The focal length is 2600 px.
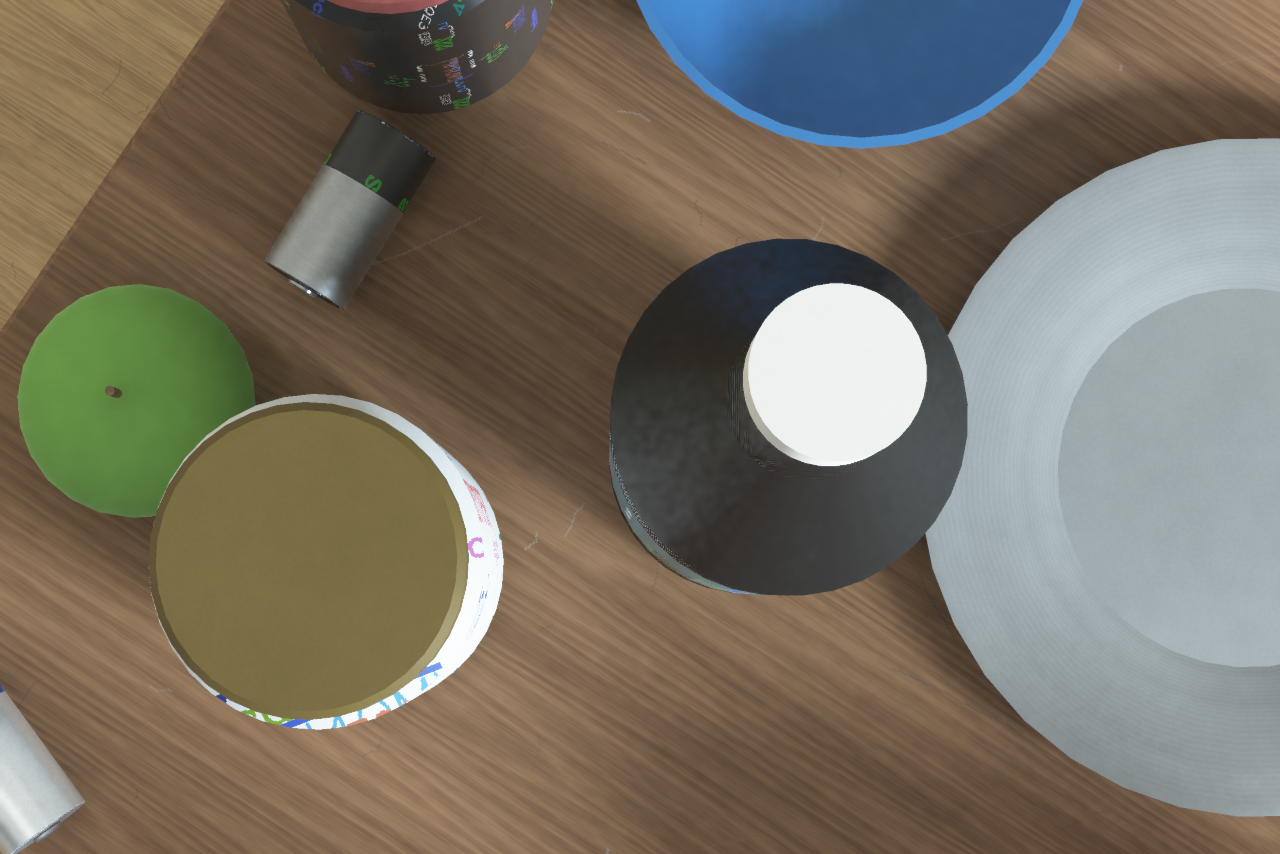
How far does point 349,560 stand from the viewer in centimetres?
59.2

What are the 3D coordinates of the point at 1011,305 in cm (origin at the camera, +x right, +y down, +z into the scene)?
(10.4, -3.4, 72.5)

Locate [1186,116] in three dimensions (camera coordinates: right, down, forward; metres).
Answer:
(0.156, -0.089, 0.744)

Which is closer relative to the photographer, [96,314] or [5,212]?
[96,314]

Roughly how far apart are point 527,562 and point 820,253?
21.5 centimetres

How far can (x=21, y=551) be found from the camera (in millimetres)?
732

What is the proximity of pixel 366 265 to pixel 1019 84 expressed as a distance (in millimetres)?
186

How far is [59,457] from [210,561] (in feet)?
0.360

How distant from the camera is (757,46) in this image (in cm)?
73.5

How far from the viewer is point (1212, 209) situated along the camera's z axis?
0.730 meters

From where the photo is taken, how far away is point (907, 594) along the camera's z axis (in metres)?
0.734

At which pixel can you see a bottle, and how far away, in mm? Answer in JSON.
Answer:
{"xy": [785, 420], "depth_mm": 435}

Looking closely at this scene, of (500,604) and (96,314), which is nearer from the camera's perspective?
(96,314)

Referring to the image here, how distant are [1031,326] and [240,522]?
247 mm

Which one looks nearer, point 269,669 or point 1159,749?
point 269,669

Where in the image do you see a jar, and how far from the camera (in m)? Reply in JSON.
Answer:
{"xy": [323, 562], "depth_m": 0.592}

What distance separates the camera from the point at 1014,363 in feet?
2.385

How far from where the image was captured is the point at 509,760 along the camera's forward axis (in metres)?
0.730

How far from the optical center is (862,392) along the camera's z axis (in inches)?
17.15
